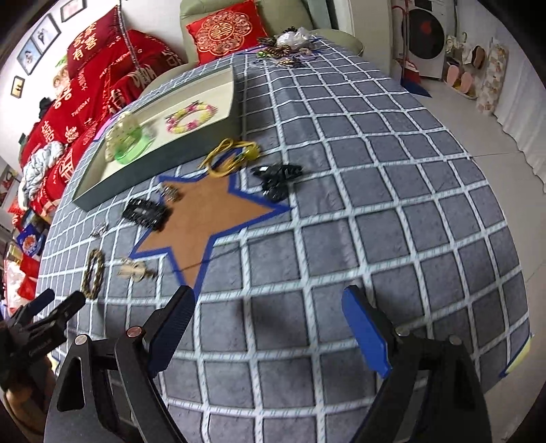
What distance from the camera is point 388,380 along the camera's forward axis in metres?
0.046

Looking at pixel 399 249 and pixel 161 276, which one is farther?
pixel 161 276

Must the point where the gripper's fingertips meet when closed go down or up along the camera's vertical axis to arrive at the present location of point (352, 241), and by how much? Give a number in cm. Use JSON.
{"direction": "up", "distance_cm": 3.1}

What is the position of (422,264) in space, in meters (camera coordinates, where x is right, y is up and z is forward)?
(0.106, -0.022, 0.113)

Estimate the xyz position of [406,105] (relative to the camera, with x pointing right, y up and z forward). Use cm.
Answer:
(17.4, 15.9, 18.2)

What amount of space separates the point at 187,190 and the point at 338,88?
0.235 m

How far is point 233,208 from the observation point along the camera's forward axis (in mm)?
170

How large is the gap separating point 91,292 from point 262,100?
1.065ft

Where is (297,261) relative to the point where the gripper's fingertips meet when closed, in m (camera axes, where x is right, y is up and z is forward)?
(0.019, 0.017, 0.008)

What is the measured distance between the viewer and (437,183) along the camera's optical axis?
5.15 inches

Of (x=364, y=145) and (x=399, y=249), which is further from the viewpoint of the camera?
(x=364, y=145)

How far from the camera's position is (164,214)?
0.608 ft

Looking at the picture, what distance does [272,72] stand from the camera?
282mm

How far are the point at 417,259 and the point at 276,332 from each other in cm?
10.6

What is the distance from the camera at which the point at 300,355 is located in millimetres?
111

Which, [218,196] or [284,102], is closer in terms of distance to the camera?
[218,196]

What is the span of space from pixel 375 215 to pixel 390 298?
59 mm

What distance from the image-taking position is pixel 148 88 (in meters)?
0.685

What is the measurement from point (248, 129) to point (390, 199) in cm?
16.5

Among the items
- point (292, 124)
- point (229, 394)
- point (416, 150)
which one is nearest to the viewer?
point (229, 394)

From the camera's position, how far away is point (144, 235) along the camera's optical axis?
0.607 feet

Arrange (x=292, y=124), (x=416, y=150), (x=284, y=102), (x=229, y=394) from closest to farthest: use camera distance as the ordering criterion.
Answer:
(x=229, y=394)
(x=416, y=150)
(x=292, y=124)
(x=284, y=102)

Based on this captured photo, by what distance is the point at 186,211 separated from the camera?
0.183 m

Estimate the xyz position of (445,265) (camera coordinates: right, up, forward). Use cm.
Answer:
(12.5, -2.3, 10.7)

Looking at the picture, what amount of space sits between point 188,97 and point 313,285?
38.5cm

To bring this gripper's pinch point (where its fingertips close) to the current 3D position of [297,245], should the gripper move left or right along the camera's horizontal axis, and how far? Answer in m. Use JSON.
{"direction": "right", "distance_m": 0.019}

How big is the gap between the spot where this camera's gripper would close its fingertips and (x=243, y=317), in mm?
25
